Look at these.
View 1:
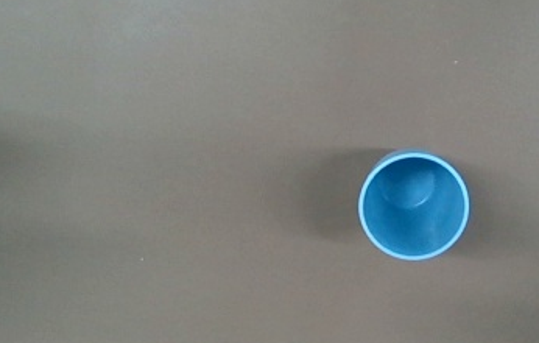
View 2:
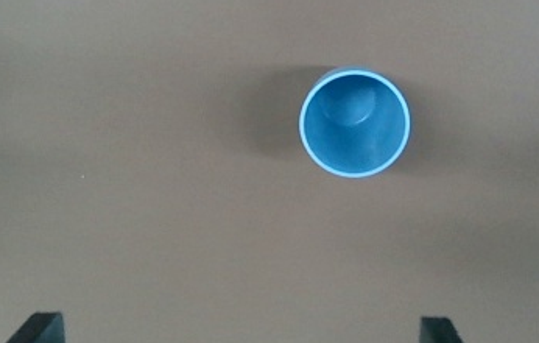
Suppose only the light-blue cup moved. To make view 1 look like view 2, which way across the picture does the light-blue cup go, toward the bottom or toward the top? Toward the top
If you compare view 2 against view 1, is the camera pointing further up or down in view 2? Down
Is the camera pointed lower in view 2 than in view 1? Yes
